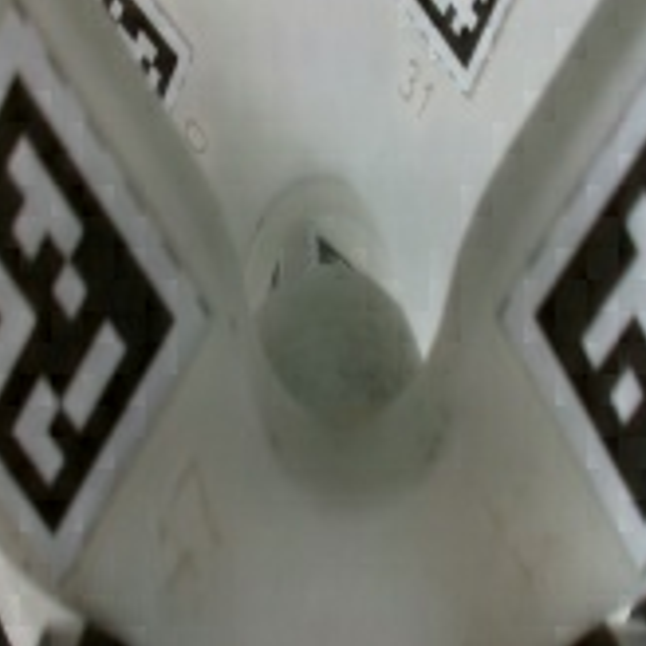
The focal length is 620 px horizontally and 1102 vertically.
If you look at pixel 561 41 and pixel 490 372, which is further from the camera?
pixel 561 41

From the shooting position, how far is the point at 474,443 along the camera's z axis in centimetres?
6.3

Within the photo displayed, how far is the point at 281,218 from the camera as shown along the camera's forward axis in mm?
162

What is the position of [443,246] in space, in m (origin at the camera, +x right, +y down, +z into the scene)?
(0.033, -0.012, 0.170)

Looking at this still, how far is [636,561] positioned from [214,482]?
0.145ft

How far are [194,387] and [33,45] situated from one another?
0.022 metres

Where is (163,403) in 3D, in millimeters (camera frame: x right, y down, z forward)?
(-16, 4, 60)

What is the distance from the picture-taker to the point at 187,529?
2.51 inches

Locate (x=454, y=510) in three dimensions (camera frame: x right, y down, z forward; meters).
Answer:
(0.014, 0.011, 0.065)

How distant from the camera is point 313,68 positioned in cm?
16.8

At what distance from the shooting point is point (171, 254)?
5.7 cm

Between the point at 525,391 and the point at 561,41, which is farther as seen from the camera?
the point at 561,41

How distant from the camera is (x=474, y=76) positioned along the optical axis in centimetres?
17.2

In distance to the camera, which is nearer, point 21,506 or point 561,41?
point 21,506

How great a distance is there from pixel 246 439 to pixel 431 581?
0.022 meters

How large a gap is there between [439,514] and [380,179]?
108 mm

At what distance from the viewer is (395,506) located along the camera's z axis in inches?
2.56

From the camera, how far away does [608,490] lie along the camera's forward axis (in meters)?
0.064

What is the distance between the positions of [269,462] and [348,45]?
0.385 feet

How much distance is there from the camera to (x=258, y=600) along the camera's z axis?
6.6 centimetres
